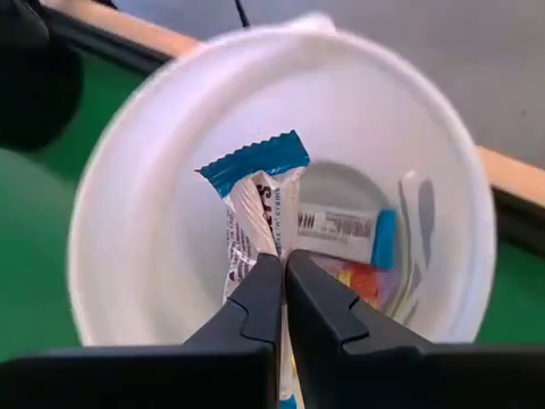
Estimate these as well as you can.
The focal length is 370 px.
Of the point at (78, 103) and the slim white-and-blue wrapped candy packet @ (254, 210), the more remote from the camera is the point at (78, 103).
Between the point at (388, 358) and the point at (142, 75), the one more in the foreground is the point at (388, 358).
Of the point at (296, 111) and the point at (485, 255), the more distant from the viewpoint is the point at (296, 111).
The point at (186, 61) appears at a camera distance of 13.9 centimeters.
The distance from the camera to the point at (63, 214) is 29.2 centimeters.
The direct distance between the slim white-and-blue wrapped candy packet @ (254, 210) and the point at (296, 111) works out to 7.0 centimeters.
